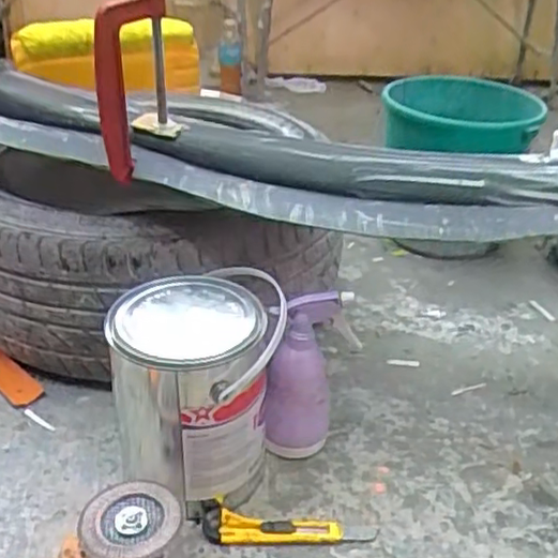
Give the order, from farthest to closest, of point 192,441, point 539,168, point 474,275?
point 474,275 → point 539,168 → point 192,441

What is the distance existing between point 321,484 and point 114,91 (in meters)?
0.488

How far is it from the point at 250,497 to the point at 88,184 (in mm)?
610

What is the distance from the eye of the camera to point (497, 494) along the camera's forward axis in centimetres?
80.8

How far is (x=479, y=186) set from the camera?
0.764m

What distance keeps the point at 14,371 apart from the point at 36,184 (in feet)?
1.336

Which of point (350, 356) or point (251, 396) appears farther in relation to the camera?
point (350, 356)

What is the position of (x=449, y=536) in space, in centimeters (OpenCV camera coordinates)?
(18.2, 27.5, 75.7)

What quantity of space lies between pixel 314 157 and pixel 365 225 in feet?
0.320

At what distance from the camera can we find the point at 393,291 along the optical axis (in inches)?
46.66

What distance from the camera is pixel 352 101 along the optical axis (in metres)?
2.241

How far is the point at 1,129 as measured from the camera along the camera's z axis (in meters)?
0.863

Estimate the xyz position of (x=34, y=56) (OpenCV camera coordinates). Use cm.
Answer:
(-48.9, -44.6, 141.6)

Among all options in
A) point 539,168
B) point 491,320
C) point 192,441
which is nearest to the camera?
point 192,441

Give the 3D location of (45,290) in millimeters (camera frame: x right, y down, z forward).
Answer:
(-282, 14, 851)

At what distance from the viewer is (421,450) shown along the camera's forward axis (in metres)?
0.869

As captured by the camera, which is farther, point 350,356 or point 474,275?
point 474,275

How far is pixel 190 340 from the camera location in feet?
2.434

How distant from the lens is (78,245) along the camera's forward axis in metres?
0.825

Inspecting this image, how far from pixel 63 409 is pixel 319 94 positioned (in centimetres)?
158.4

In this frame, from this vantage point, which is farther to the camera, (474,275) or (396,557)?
(474,275)

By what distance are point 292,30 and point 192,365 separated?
175.0 cm

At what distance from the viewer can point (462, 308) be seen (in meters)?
1.151
